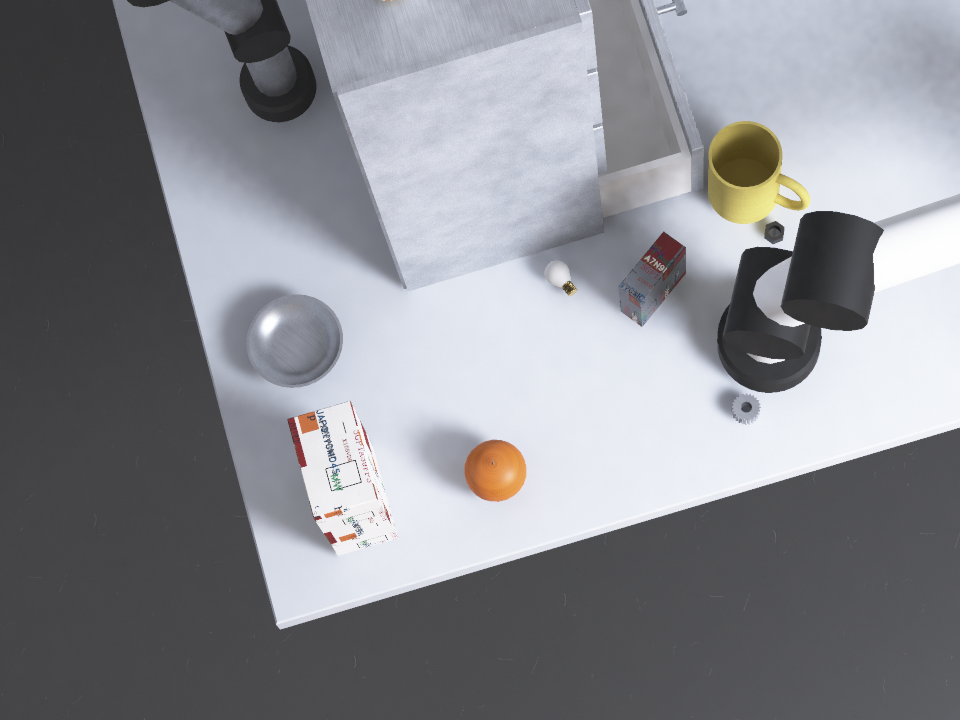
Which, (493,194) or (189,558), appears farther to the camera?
(189,558)

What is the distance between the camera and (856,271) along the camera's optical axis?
2.191m

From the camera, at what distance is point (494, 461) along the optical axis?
242.0 cm

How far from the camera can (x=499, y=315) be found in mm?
2522

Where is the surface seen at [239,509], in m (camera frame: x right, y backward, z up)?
(-0.322, -3.323, -0.200)

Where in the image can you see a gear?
(748, 415)

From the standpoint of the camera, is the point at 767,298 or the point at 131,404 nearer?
the point at 767,298

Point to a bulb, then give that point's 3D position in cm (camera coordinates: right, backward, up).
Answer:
(560, 277), at (8.1, -250.4, 8.3)

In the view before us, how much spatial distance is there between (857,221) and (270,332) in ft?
2.125

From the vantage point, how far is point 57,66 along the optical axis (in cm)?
353.0

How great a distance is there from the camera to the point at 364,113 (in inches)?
82.17

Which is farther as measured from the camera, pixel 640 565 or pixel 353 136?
pixel 640 565

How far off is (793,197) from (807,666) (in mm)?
880

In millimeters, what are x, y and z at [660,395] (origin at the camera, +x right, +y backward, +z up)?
(181, -2484, -36)

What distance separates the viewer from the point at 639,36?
250.9cm

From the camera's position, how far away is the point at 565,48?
2.079m

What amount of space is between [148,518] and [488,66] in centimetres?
141.6

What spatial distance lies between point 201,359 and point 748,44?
109.1 cm

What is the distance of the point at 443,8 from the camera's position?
2.053m
